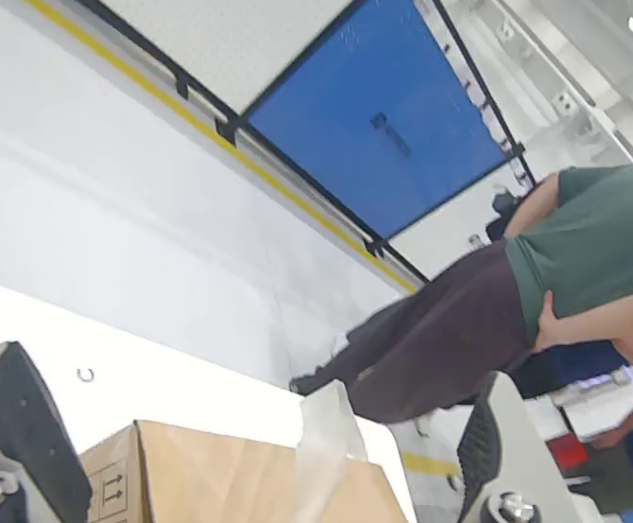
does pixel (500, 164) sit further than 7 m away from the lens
nope
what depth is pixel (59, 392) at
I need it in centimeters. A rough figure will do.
Roughly 39 cm.
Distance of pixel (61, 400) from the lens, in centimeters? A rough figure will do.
About 39 cm.
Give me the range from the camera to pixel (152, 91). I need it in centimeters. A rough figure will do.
The depth is 213 cm.
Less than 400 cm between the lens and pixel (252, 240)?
yep
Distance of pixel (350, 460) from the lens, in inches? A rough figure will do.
17 in.
